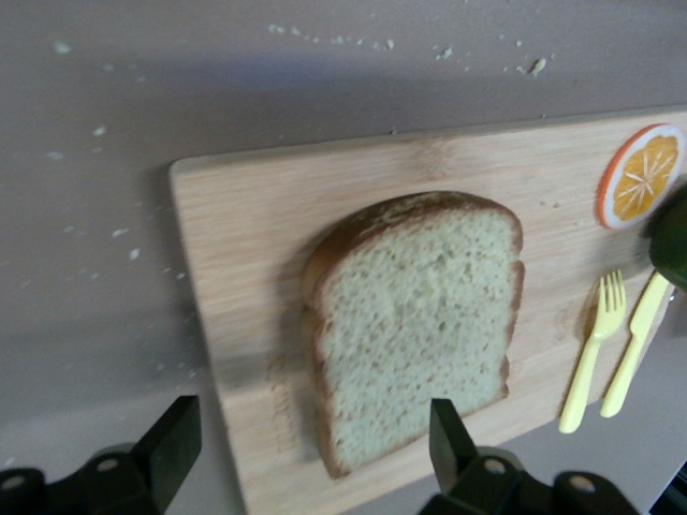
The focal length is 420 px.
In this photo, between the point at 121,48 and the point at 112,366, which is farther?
the point at 112,366

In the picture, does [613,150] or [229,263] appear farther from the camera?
[613,150]

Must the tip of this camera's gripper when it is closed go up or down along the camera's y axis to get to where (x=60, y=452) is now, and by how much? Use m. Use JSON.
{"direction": "down", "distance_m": 0.025}

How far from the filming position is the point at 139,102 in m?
0.131

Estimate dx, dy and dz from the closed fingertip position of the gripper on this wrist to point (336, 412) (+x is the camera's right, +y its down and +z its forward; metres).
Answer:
(0.006, 0.012, 0.030)

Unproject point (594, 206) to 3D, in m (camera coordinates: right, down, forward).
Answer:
(0.133, -0.028, 0.221)

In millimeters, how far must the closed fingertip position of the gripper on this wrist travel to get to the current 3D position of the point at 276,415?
48

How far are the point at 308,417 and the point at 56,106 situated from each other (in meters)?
0.170

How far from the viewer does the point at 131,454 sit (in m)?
0.113

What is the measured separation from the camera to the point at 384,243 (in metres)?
0.158

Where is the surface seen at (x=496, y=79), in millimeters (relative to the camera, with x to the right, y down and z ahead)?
(65, -78, 178)

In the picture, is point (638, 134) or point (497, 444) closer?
point (638, 134)

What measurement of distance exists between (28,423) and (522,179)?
9.30 inches

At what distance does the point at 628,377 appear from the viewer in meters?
0.331

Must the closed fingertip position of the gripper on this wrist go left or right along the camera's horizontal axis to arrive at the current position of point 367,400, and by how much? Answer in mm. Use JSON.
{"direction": "right", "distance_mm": 21}

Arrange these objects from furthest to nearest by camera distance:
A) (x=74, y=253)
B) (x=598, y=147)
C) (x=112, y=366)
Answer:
(x=598, y=147) → (x=112, y=366) → (x=74, y=253)

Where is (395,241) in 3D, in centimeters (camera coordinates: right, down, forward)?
(1.9, -0.7, 16.1)

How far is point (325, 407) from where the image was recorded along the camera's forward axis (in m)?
0.190

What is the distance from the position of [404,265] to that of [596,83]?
136 mm

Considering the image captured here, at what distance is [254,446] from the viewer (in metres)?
0.206

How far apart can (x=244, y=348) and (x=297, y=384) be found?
38mm

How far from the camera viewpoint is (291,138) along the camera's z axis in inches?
6.14

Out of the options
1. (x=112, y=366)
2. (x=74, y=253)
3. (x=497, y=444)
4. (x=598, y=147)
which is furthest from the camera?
(x=497, y=444)

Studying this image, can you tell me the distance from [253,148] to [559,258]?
0.581 ft

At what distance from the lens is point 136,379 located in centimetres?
17.8

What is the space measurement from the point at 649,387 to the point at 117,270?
0.486 m

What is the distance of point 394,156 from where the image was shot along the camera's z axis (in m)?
0.161
